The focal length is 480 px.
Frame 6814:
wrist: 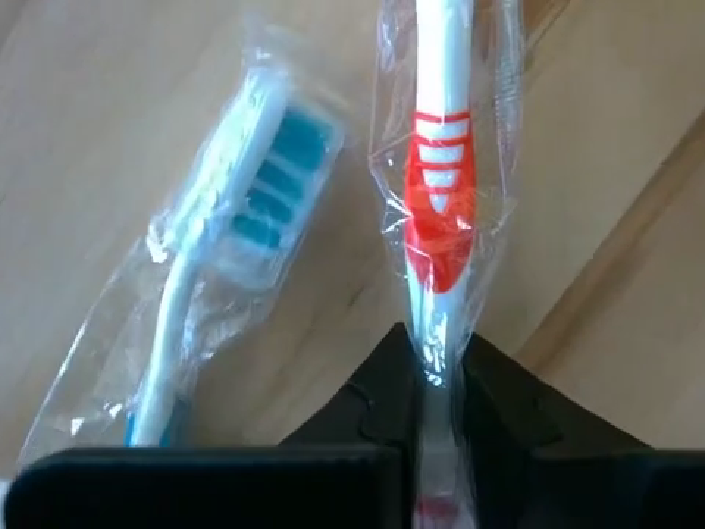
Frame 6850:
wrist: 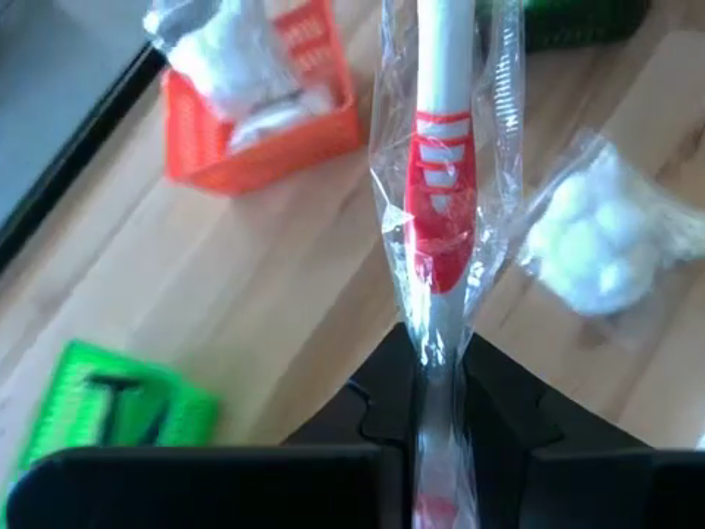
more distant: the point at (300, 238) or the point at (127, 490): point at (300, 238)
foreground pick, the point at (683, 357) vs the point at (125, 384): point at (683, 357)
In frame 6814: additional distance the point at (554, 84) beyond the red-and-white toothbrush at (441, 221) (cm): 2
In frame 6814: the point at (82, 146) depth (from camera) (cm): 10
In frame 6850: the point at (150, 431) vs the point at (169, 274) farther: point at (169, 274)
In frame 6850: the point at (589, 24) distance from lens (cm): 30
